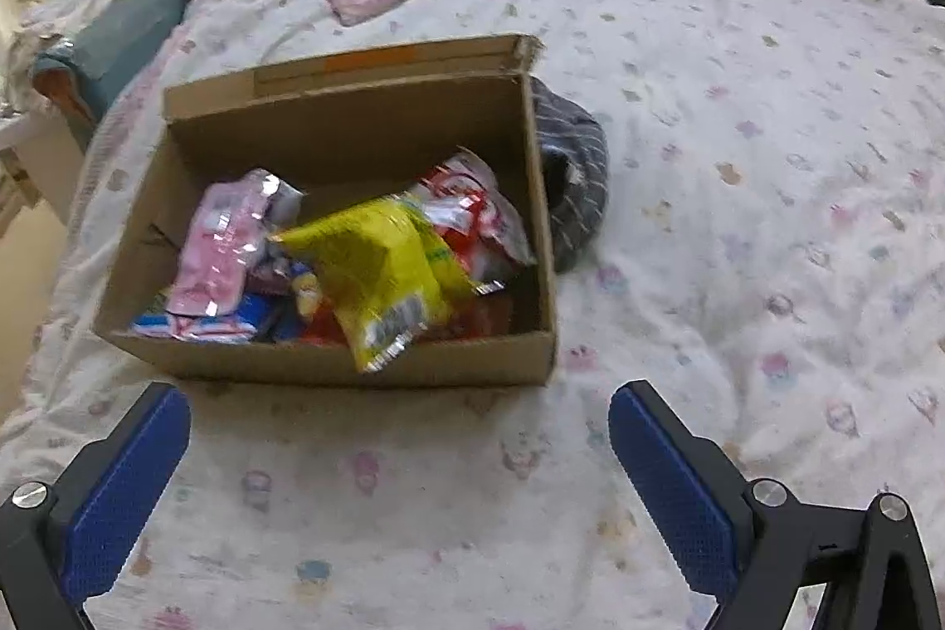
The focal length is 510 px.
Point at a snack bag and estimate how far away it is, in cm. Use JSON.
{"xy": [388, 275], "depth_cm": 23.3}
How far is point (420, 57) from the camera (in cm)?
49.9
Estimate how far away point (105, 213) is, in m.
0.50
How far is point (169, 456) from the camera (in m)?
0.10
